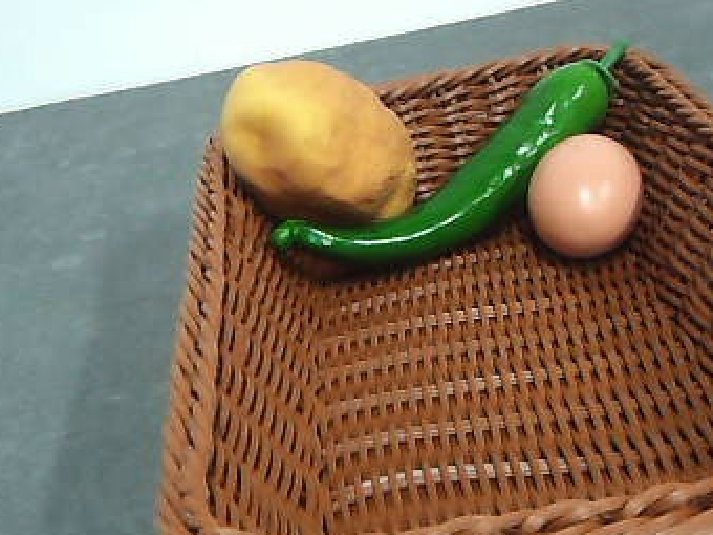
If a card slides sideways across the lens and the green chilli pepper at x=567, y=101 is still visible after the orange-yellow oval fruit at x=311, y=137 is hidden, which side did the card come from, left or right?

left

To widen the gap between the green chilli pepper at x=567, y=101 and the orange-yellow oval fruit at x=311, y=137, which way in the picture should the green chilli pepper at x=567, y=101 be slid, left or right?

right

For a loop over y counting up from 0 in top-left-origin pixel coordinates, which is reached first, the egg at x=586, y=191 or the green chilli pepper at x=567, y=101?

the green chilli pepper

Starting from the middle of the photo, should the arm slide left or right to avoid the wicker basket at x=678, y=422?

left

